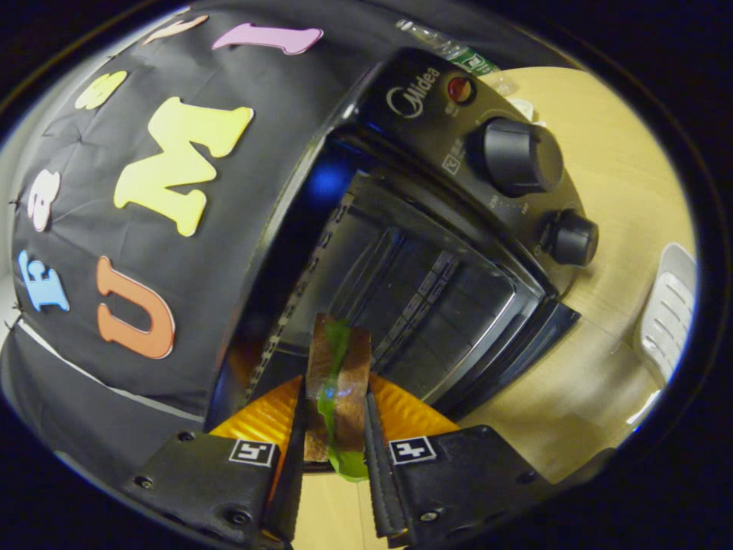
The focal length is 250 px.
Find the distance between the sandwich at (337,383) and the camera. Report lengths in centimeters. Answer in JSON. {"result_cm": 11.4}
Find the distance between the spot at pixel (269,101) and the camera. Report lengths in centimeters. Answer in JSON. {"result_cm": 34.3}
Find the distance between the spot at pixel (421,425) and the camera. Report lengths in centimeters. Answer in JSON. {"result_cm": 8.6}
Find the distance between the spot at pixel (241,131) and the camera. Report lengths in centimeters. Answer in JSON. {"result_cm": 36.9}
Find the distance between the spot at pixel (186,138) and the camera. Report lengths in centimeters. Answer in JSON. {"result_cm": 32.3}
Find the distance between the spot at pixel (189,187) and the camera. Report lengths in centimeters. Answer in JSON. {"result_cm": 38.8}
